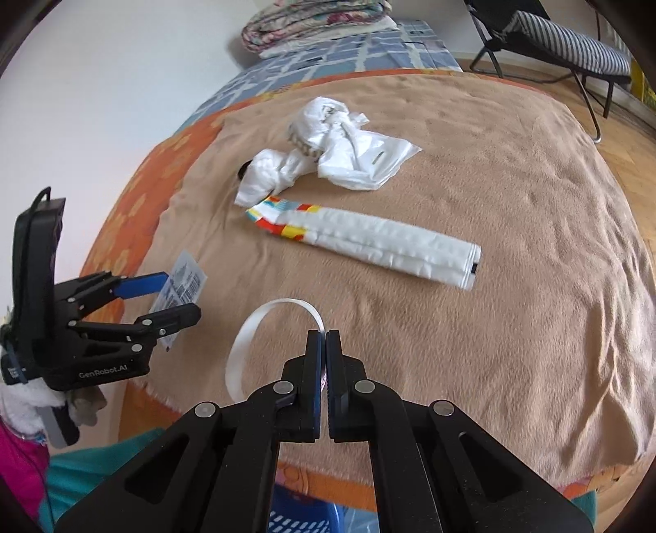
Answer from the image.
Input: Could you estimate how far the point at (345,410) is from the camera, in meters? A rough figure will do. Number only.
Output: 0.07
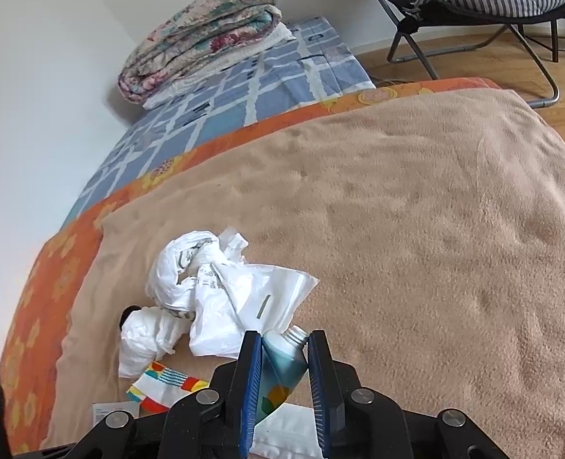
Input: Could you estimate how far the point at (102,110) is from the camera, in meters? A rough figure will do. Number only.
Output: 1.09
